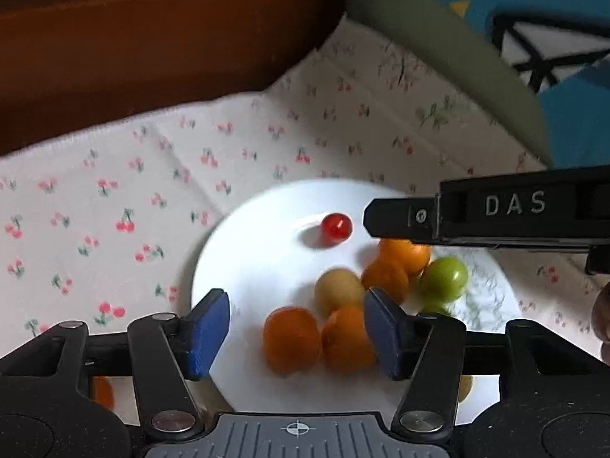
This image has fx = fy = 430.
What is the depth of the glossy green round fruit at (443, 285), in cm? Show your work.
Actual size ≈ 2.7 cm
Opposite edges: (442, 257), (444, 302)
Size in pixels = √((444 - 442)² + (302 - 257)²) = 45 px
Depth = focal length × actual size / size in pixels = 430 × 2.7 / 45 = 25.8 cm
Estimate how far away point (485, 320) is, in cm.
24.6
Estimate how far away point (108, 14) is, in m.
0.285
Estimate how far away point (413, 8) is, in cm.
33.6
